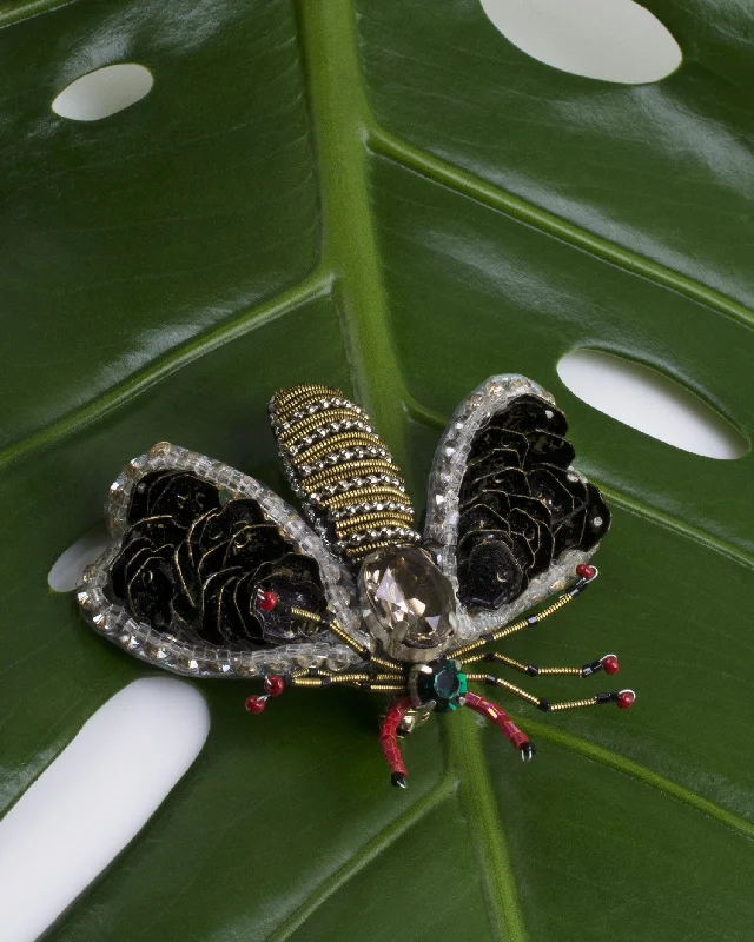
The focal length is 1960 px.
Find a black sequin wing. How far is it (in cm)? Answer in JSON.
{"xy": [215, 574], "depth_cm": 24.1}
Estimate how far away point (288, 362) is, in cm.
26.6
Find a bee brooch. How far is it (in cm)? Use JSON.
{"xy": [356, 559], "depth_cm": 24.8}
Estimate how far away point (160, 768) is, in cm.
24.9
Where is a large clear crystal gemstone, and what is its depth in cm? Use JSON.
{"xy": [407, 602], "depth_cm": 24.2}
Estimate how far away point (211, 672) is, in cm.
24.1
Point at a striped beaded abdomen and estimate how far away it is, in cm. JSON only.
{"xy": [341, 472], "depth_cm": 24.9}
